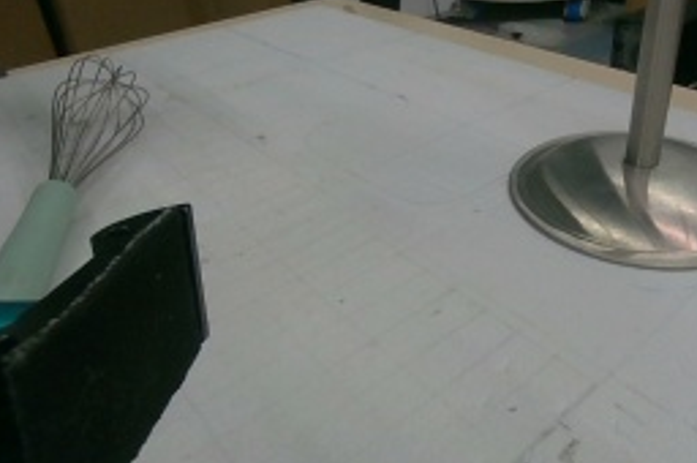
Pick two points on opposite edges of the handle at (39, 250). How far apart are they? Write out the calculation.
Actual size ≈ 2.7 cm
Edge pixels: (11, 234), (56, 261)
Size in the image = √((56 - 11)² + (261 - 234)²) = 52 px
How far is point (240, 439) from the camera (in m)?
0.213
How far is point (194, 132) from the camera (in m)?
0.440
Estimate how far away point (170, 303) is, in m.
0.080
